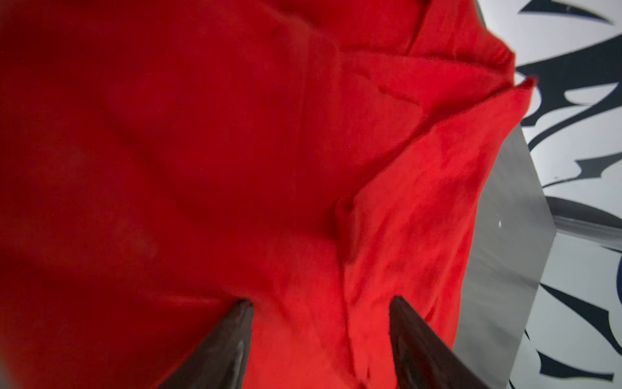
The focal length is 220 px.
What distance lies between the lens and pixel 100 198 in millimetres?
66

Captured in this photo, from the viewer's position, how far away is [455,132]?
0.135m

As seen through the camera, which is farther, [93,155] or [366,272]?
[366,272]

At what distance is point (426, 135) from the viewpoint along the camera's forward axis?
0.126m

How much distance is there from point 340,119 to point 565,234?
0.744 metres

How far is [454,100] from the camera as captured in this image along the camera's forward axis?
0.441 ft

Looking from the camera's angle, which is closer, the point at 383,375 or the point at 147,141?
the point at 147,141

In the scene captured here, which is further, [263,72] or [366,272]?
[366,272]

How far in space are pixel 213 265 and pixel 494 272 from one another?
1.203 feet

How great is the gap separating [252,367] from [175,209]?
79 mm

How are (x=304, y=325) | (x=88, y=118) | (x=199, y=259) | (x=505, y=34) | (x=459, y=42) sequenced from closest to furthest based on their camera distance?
(x=88, y=118) → (x=199, y=259) → (x=304, y=325) → (x=459, y=42) → (x=505, y=34)

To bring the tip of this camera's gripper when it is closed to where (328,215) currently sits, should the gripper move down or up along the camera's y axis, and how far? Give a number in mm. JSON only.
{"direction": "up", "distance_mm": 38}

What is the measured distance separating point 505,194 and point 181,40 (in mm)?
357

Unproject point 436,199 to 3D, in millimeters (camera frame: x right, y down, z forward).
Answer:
(77, 8, 141)

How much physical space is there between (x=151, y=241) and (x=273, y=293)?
0.054m

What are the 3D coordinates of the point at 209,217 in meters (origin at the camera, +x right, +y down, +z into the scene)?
(-0.042, 0.011, 0.084)

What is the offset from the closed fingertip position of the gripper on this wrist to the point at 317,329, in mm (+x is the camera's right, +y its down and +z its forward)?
(1, 22, 25)

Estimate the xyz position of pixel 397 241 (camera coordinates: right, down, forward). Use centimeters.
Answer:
(4.8, 3.0, 13.1)

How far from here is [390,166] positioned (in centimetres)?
11.7

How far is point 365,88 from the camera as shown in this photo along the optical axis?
106 mm

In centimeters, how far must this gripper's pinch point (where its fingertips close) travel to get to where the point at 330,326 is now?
3.7

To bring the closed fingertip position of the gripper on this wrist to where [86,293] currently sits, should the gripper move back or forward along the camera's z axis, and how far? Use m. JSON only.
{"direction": "back", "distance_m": 0.026}

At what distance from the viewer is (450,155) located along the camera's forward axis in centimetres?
13.8

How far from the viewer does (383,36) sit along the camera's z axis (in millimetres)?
109

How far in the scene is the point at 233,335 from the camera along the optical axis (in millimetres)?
75

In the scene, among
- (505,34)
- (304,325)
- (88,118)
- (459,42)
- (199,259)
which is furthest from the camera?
(505,34)

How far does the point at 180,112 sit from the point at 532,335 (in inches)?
31.46
